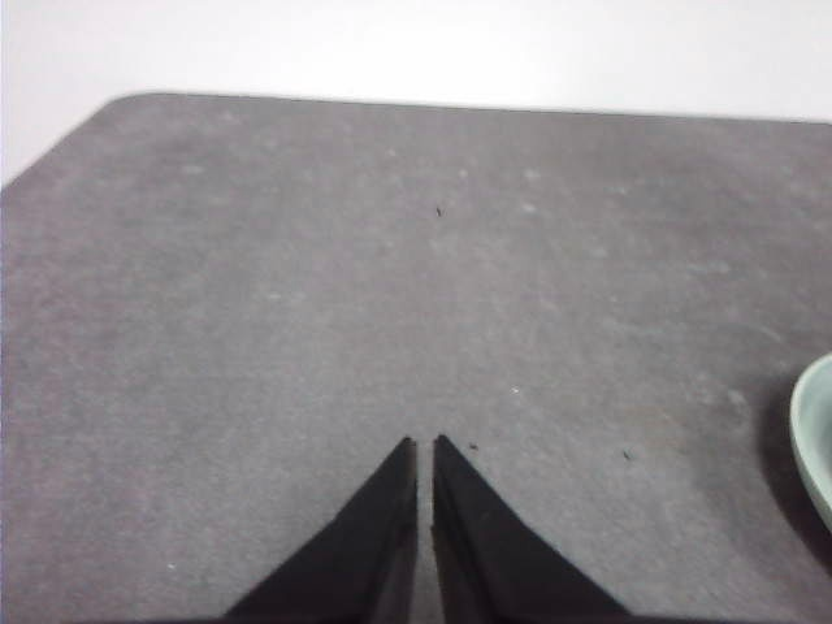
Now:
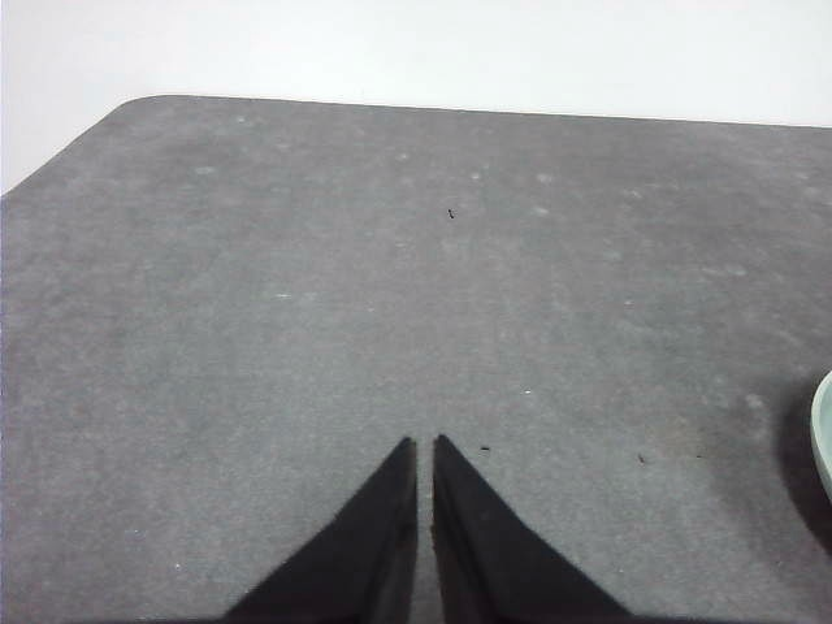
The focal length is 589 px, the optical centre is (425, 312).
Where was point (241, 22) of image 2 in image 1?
[227, 19]
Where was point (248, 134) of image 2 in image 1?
[236, 132]
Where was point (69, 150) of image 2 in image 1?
[56, 149]
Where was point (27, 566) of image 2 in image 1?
[23, 569]
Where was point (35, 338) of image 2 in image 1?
[25, 342]
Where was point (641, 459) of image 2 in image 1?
[626, 456]
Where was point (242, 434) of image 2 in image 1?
[233, 436]
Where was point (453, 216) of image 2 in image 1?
[441, 214]
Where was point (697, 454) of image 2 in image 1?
[680, 450]
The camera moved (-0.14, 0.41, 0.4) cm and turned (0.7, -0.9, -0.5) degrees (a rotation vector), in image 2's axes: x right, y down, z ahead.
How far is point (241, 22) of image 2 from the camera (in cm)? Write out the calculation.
Same point in image 1: (227, 19)
Lens distortion: small
With the camera's turn undone = (227, 19) rotated by (-0.7, 0.9, 0.5) degrees = (241, 28)
Disparity in y = 28 − 22 = 6 px, too small to triangulate
Depth by eye ≈ 63.0 cm
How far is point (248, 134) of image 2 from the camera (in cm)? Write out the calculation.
Same point in image 1: (236, 132)
Lens distortion: small
With the camera's turn undone = (236, 132) rotated by (-0.7, 0.9, 0.5) degrees = (248, 139)
Disparity in y = 139 − 134 = 5 px, too small to triangulate
Depth by eye ≈ 58.4 cm
